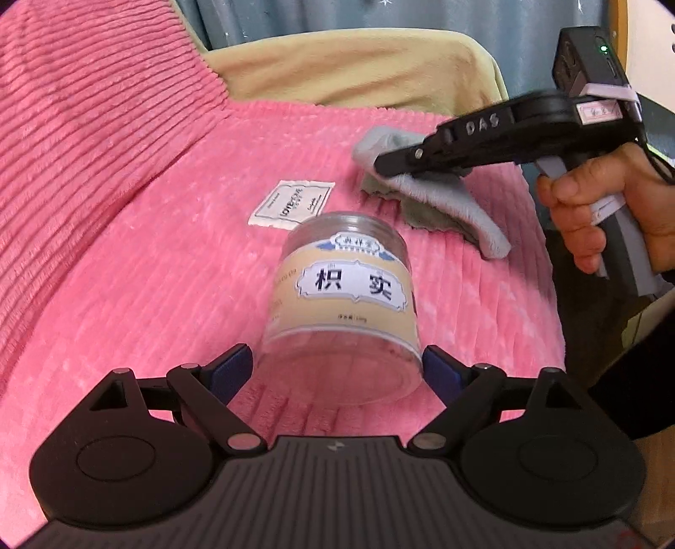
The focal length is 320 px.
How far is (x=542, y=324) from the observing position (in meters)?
0.239

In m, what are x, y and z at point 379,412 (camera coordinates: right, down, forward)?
(0.028, 0.094, 0.199)

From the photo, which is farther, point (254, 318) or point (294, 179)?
point (294, 179)

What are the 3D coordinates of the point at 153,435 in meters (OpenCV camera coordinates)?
(-0.042, 0.036, 0.055)

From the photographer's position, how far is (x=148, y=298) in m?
0.294

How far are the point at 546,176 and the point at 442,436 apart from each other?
19.7 cm

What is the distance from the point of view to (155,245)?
0.351 metres

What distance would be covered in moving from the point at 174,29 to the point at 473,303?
80.7cm

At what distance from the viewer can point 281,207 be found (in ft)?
1.221

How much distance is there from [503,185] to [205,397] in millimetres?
447

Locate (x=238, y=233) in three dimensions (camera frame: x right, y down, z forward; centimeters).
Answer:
(-11.7, -4.8, 35.0)

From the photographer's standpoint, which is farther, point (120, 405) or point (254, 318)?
point (254, 318)

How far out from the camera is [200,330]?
0.870 ft

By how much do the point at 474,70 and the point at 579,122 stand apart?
561 mm

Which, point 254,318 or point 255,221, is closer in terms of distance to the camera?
point 254,318

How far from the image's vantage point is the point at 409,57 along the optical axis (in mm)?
543

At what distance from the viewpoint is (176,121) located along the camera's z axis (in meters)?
0.523

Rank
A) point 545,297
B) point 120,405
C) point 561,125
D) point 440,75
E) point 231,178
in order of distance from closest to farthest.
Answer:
point 120,405 → point 561,125 → point 545,297 → point 231,178 → point 440,75

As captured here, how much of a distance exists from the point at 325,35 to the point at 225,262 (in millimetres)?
563

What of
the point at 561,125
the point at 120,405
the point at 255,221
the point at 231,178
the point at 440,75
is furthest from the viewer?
the point at 440,75

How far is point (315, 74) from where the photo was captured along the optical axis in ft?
2.025

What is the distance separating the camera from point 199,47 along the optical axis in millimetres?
623

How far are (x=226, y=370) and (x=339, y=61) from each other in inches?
27.42
